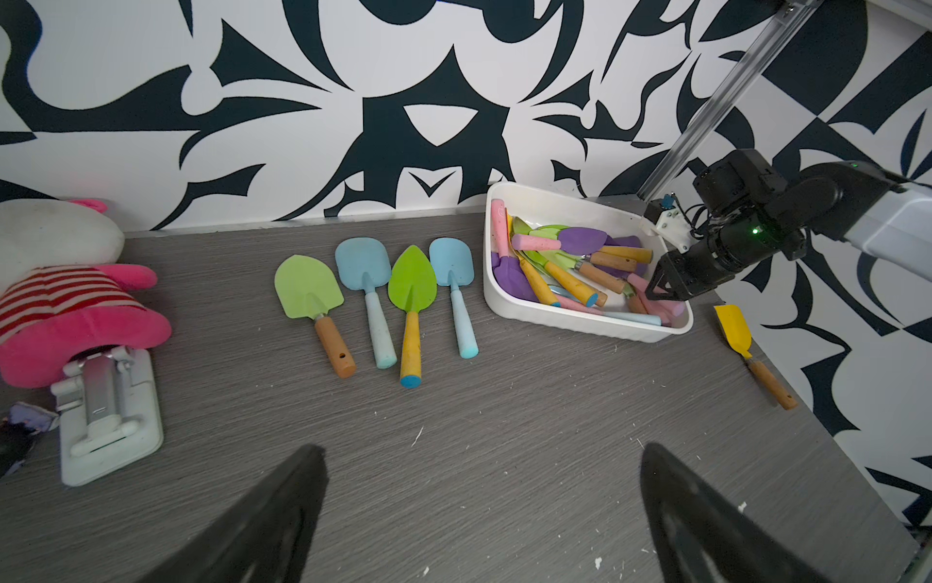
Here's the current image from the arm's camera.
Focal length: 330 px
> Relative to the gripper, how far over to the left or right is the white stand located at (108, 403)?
Left: 0.348 meters
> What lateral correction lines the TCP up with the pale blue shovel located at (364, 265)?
Left: 0.165 meters
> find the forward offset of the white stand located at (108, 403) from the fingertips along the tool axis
~0.163 meters
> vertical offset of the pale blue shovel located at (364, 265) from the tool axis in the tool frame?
Down: 0.113 meters
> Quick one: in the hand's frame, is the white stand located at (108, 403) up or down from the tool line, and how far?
Down: 0.149 meters
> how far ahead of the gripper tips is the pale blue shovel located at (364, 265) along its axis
~0.380 meters
